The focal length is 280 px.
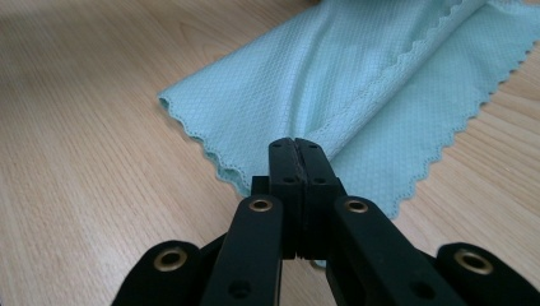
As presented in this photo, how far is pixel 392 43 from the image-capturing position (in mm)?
182

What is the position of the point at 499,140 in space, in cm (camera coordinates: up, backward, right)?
(0.6, -14.1, 11.8)

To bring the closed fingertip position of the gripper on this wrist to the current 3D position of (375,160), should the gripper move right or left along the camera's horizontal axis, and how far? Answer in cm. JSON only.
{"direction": "right", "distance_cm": 4.2}

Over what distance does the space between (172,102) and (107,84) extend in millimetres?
45

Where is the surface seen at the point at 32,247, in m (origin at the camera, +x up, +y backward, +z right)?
(-0.038, -0.111, -0.095)

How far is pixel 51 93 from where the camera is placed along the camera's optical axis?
0.159m

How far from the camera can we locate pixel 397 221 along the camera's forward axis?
117 mm

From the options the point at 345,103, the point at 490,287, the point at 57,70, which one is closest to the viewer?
the point at 490,287

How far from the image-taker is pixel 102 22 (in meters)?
0.199

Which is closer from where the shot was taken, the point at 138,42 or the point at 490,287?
the point at 490,287

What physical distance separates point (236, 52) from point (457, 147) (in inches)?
5.36

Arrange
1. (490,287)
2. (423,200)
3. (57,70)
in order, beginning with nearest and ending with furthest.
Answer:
(490,287), (423,200), (57,70)

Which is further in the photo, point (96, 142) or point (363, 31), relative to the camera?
point (363, 31)

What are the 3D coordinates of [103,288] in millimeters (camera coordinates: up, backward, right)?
(-51, -102, -62)

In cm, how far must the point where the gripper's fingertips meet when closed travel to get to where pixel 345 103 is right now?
5.8

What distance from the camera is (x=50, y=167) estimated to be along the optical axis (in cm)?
13.1

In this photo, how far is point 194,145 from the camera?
139mm

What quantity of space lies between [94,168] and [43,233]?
0.033 m

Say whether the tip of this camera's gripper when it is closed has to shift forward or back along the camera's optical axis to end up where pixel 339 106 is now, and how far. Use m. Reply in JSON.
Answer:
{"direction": "forward", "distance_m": 0.034}

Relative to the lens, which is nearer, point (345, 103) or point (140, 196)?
point (140, 196)

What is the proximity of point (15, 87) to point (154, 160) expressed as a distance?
0.346ft

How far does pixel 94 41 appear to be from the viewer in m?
0.186

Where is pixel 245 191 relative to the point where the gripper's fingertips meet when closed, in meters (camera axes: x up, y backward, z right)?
(-0.011, -0.009, -0.020)

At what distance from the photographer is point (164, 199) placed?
0.402 ft

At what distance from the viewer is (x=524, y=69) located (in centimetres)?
17.2

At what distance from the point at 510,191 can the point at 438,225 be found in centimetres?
4.1

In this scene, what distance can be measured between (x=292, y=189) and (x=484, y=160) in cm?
11.5
